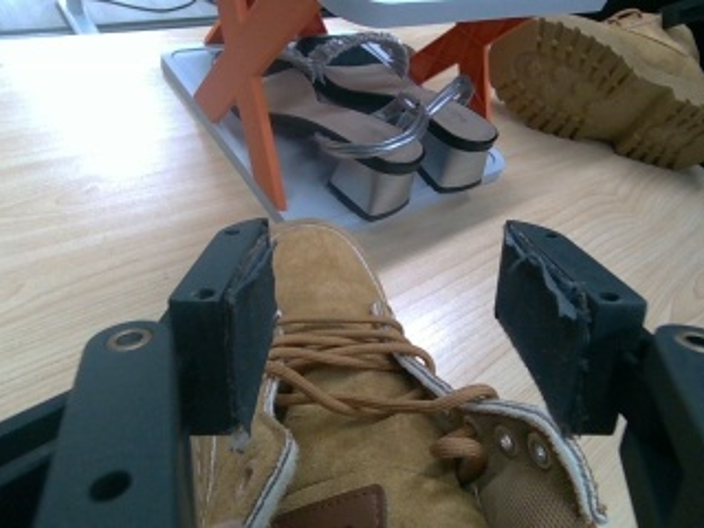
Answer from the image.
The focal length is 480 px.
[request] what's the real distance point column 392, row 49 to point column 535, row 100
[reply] About 16.4 cm.
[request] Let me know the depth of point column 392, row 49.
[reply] About 48.5 cm.
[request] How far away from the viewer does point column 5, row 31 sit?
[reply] About 140.4 cm.
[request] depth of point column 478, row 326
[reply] About 33.4 cm.
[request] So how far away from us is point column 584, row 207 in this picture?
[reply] About 46.0 cm.
